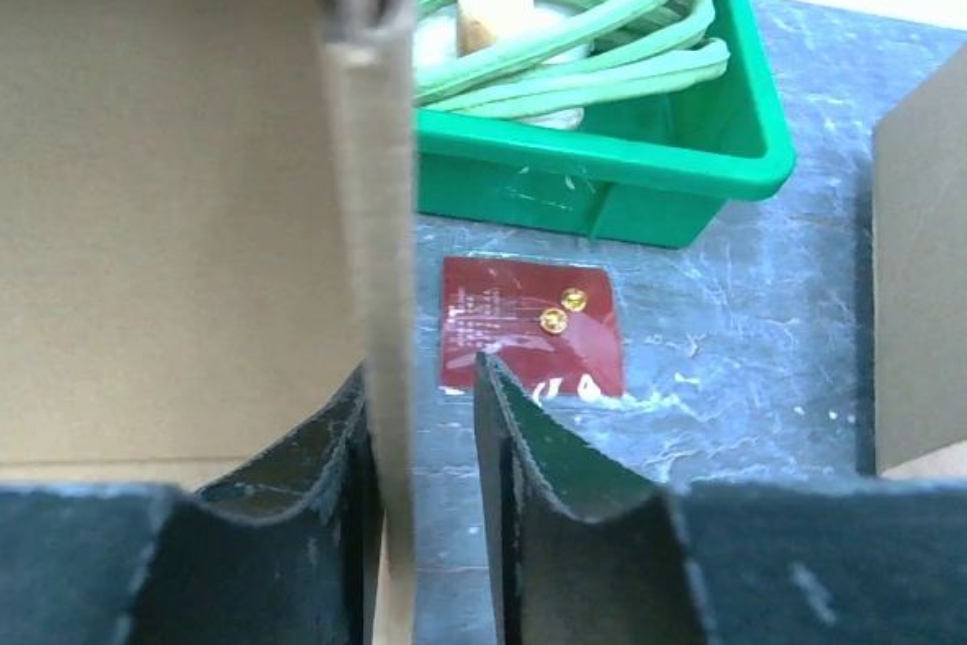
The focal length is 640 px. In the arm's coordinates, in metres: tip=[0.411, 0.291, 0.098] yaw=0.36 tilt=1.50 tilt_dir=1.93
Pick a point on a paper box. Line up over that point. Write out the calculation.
Paper box: at (922, 139)
Where the gripper would land: (415, 488)
Gap right in the picture ≈ 0.206 m
Gap up in the picture ≈ 0.129 m
Picture right, in the arm's axes = (cos(yaw), sin(yaw)) = (cos(0.36), sin(0.36)) = (0.936, 0.352)
Picture up, in the arm's axes = (-sin(yaw), cos(yaw)) = (-0.352, 0.936)
Move = gap right × picture right + gap up × picture up = 0.206 × (0.936, 0.352) + 0.129 × (-0.352, 0.936) = (0.147, 0.193) m
Target = tip + move = (0.411, 0.291) + (0.147, 0.193) = (0.558, 0.484) m
Distance to move = √(0.147² + 0.193²) = 0.243 m
Lined up before moving (within 0.02 m)? 0.243 ≥ 0.02, so no
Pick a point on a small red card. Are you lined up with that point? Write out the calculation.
Small red card: at (565, 352)
Where the gripper would land: (415, 488)
Gap right in the picture ≈ 0.057 m
Gap up in the picture ≈ 0.053 m
Picture right, in the arm's axes = (cos(yaw), sin(yaw)) = (cos(0.36), sin(0.36)) = (0.936, 0.352)
Picture up, in the arm's axes = (-sin(yaw), cos(yaw)) = (-0.352, 0.936)
Move = gap right × picture right + gap up × picture up = 0.057 × (0.936, 0.352) + 0.053 × (-0.352, 0.936) = (0.035, 0.070) m
Target = tip + move = (0.411, 0.291) + (0.035, 0.070) = (0.446, 0.361) m
Distance to move = √(0.035² + 0.070²) = 0.078 m
Lined up (within 0.02 m)? 0.078 ≥ 0.02, so no
